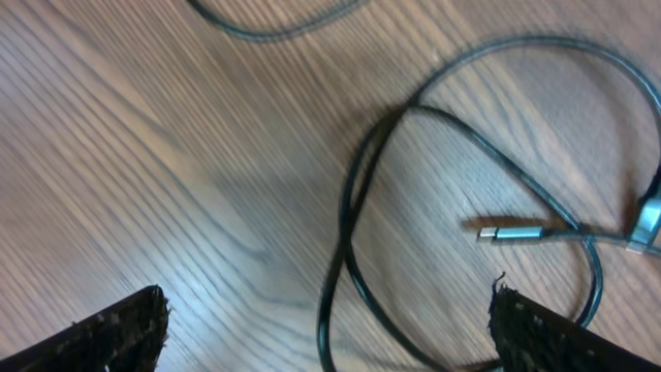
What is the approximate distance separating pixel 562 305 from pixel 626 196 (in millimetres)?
67

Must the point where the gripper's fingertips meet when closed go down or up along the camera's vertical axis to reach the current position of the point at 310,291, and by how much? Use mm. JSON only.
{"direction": "down", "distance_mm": 27}

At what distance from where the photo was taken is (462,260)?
185mm

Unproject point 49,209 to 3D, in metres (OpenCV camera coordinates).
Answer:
(-0.173, 0.014, 0.203)

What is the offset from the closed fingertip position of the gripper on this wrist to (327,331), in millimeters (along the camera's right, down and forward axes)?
(-1, 51, 100)

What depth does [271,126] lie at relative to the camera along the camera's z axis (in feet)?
0.614

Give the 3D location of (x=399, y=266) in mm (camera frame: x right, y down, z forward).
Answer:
(38, 45, 188)

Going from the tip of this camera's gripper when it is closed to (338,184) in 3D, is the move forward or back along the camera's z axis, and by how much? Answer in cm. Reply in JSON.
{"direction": "forward", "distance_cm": 9.2}

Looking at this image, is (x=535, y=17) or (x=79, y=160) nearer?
(x=535, y=17)

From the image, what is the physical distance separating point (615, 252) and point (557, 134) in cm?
7.1

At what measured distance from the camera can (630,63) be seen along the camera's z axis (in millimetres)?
169

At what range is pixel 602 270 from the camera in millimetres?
179

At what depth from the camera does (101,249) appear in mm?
203

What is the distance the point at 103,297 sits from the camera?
0.674 ft

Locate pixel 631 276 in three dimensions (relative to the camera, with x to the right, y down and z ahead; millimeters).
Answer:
(161, 48, 178)

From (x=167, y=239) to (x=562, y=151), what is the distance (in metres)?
0.226

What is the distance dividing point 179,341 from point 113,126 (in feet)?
0.442

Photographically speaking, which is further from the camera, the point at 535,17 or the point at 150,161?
the point at 150,161

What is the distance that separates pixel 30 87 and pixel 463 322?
287mm

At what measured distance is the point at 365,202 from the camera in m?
0.187

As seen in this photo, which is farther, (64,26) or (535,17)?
(64,26)

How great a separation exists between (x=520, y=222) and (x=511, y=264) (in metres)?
0.023

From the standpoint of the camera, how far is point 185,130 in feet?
0.628

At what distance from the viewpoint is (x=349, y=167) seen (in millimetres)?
185

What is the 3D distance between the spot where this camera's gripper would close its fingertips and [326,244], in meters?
0.095
